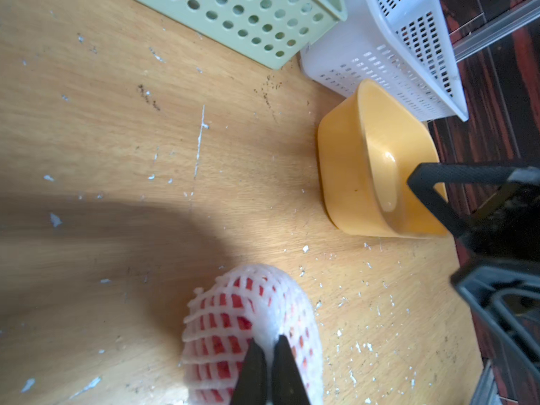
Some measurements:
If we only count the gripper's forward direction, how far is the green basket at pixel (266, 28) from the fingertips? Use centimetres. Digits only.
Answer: 18.5
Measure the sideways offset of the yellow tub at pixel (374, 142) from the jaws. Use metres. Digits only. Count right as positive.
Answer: 0.168
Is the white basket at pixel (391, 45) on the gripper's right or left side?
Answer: right
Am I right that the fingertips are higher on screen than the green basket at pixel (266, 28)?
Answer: no
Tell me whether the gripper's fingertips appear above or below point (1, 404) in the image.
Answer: above
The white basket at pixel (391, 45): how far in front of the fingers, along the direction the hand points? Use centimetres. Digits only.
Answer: 18.6
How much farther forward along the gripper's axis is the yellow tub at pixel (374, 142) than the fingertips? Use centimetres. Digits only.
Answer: 30.6
